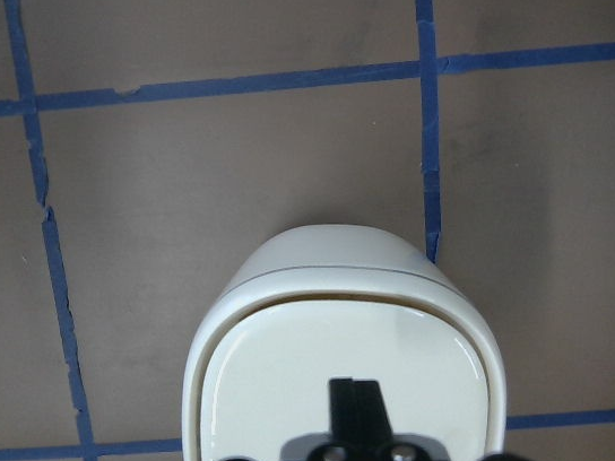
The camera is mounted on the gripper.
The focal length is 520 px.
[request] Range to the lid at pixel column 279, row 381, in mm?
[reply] 204 millimeters
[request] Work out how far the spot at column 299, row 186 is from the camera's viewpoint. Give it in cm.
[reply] 32.3 centimeters
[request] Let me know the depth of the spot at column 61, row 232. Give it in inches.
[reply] 13.2 inches
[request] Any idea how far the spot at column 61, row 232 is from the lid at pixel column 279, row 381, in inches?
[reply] 8.0 inches
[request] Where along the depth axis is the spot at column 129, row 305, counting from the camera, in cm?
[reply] 34.5 centimeters
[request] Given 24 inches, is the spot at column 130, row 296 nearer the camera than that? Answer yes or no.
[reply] yes
